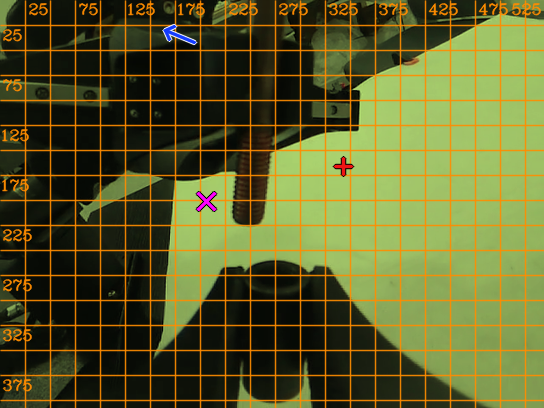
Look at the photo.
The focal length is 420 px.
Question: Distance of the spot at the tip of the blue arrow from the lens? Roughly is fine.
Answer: 5 inches

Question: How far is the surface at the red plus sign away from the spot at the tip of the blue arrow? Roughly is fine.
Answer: 15 inches

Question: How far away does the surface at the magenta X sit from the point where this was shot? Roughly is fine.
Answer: 21 inches

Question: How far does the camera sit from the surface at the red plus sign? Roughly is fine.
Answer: 19 inches

